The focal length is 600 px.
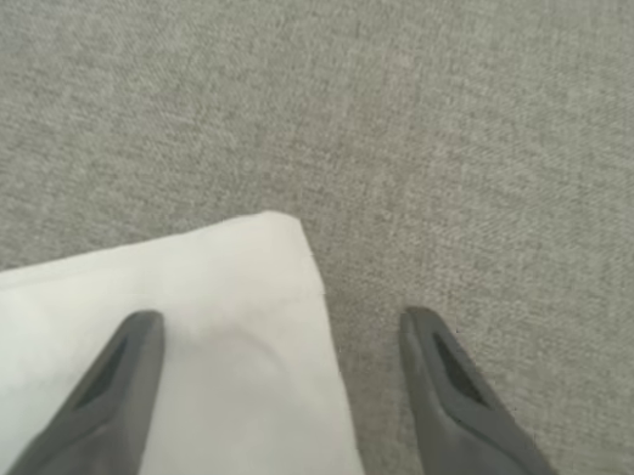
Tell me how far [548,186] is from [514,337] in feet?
0.115

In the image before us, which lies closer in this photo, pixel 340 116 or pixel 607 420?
pixel 607 420

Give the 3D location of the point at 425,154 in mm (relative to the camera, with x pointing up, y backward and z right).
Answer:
(17, -126, 22)

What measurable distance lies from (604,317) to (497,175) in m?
0.035

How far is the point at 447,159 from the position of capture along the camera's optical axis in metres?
0.126

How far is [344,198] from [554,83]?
0.058m

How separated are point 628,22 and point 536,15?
0.078ft

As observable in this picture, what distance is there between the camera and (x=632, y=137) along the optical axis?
0.133m

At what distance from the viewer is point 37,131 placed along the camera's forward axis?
120 millimetres

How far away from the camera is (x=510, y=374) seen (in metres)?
0.105

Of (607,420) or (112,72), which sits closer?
(607,420)

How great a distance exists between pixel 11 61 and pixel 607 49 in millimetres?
133

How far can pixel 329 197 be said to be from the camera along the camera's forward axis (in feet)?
0.390

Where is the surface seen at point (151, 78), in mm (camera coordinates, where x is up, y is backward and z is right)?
(33, -128, -35)

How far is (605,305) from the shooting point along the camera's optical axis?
0.114 meters

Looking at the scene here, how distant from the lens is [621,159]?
130 millimetres

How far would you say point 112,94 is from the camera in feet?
0.413

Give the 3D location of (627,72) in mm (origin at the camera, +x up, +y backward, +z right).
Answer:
(38, -142, 71)

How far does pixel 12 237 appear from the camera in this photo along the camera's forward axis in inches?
4.40

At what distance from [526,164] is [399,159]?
0.027 metres
